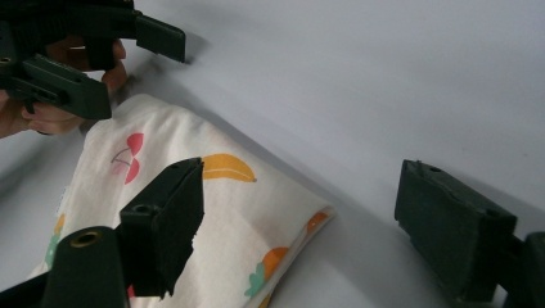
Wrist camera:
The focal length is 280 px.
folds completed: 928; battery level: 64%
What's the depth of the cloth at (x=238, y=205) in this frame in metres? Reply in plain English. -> That's 0.121 m.
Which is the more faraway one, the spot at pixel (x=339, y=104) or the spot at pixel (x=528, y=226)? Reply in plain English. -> The spot at pixel (x=339, y=104), by depth.
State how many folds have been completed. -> 928 folds
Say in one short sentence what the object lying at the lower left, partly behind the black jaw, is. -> It is a white cloth with a colorful fruit print.
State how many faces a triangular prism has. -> Five faces
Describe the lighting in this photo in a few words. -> Dim, with soft shadows
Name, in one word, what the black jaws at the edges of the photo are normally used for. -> Gripping
